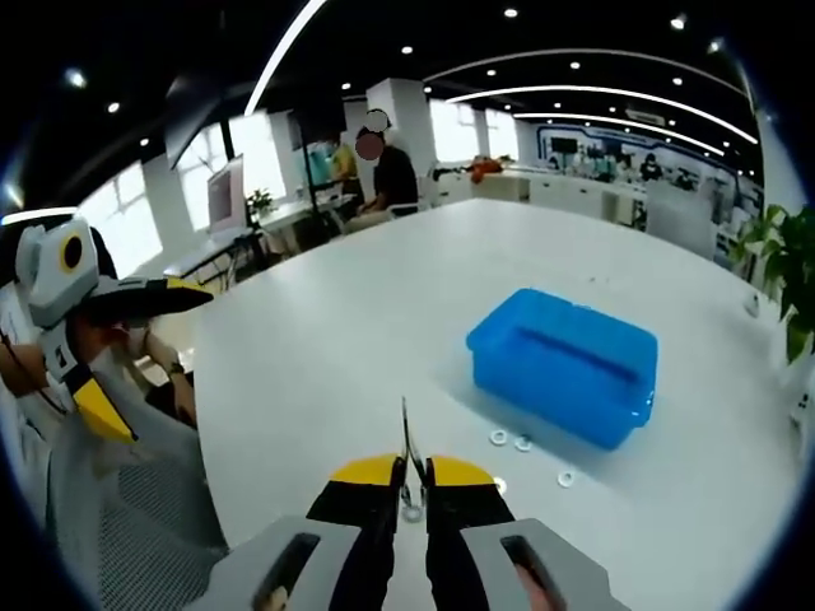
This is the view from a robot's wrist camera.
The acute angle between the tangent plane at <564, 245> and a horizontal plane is 0°.
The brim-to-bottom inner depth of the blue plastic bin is 48 millimetres.
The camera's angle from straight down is 60°.
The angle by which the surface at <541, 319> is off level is 77°.
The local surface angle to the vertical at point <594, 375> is 87°.
